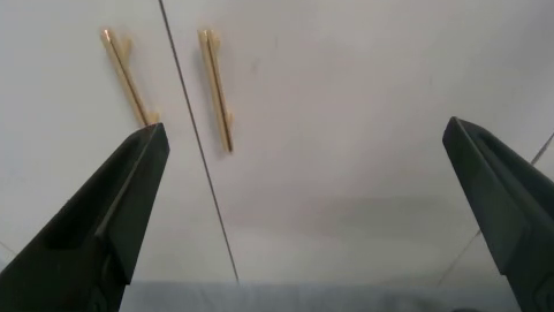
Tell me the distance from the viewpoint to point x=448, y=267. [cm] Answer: 73.6 cm
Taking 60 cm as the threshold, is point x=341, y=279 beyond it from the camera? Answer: yes
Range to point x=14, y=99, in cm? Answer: 37.9 cm
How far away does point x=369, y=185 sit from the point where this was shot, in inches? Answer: 19.7 in
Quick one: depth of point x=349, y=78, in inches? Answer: 13.8 in
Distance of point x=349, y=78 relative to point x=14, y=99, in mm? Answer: 338 mm
